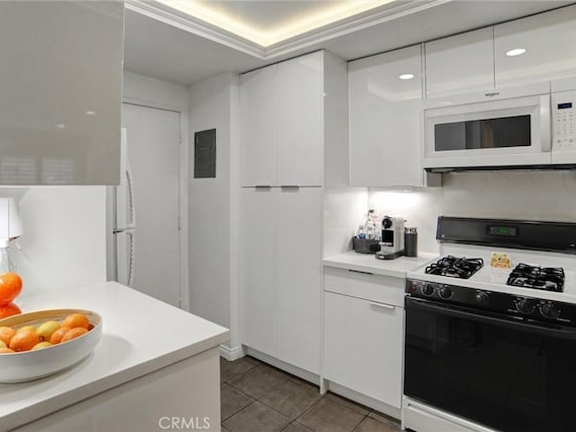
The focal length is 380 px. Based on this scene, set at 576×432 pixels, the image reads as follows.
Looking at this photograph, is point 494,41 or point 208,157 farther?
point 208,157

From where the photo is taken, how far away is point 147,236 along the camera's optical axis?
3.33 metres

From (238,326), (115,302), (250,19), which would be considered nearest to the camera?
(115,302)

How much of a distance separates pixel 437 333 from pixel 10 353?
1873mm

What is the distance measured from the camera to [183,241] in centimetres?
356

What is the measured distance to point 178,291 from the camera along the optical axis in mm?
3565

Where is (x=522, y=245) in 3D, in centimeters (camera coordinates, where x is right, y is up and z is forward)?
(141, -18, 229)

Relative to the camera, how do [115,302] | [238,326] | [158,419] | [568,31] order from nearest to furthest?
[158,419] < [115,302] < [568,31] < [238,326]

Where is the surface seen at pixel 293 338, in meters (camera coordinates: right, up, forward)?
(0.04, -0.89, 2.74)

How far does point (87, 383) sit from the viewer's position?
905 millimetres

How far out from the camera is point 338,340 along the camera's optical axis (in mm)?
2489

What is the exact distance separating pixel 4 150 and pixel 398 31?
7.08 feet

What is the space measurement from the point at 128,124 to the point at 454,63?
2.52 m

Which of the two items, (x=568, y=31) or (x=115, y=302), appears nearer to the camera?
(x=115, y=302)

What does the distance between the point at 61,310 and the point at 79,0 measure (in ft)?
2.88

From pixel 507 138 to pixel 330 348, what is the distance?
1650 millimetres

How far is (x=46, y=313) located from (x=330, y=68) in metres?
2.18

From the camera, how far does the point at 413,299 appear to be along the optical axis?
2.10 m

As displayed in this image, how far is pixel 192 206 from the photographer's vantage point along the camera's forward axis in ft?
11.3

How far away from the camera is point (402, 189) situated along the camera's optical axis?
2.72 meters

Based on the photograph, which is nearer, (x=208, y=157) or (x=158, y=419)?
(x=158, y=419)

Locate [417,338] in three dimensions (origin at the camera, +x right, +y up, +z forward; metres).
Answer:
(0.71, -0.67, 2.09)

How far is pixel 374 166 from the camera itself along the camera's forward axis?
260 cm
